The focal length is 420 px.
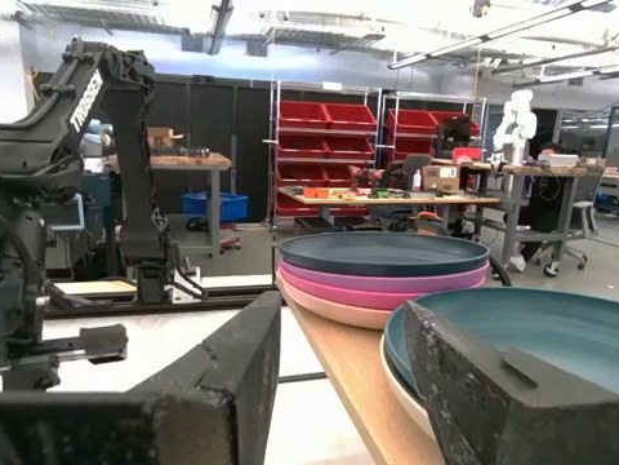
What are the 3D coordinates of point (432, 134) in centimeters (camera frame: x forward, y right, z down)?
(400.0, 116.3, -92.3)

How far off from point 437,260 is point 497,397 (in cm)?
33.7

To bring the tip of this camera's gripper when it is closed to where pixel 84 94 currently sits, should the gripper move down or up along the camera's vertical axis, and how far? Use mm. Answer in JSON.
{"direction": "up", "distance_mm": 161}

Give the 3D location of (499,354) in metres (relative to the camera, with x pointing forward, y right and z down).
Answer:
(0.073, 0.033, 0.021)

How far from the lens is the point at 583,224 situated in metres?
3.568

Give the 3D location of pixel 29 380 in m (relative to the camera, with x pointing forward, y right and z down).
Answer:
(0.301, -0.209, 0.110)

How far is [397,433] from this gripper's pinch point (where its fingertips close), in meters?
0.156

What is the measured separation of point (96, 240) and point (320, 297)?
2.728m

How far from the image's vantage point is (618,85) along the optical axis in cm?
495.4

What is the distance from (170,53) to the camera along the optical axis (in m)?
4.419

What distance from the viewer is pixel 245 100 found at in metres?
3.686

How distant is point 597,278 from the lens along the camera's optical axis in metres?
3.323

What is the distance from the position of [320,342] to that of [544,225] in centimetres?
372.8

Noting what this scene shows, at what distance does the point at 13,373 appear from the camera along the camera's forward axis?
0.987 feet

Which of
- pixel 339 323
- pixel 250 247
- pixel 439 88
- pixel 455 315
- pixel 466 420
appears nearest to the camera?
pixel 466 420

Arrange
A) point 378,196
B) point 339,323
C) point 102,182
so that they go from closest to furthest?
1. point 339,323
2. point 102,182
3. point 378,196

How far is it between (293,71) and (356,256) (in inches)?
183.14

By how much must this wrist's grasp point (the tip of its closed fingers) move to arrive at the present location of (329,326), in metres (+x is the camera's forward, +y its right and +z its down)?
(0.236, 0.009, 0.058)

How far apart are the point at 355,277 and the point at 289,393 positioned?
24.0cm

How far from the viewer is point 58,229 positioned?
7.501 feet

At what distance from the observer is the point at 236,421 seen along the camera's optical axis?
0.063 metres

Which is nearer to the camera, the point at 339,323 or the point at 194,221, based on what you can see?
the point at 339,323

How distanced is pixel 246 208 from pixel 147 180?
126.49 inches

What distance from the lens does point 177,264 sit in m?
0.726

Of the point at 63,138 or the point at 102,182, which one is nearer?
the point at 63,138

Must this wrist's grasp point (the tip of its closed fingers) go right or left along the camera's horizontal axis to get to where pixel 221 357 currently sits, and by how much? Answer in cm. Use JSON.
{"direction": "left", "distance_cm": 2.2}

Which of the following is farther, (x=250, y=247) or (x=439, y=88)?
(x=439, y=88)
